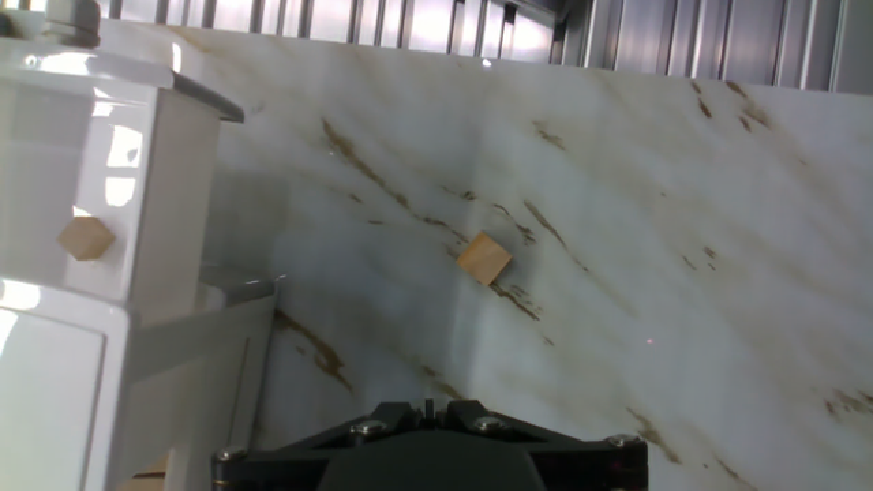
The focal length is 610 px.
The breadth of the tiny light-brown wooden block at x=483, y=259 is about 3 centimeters.
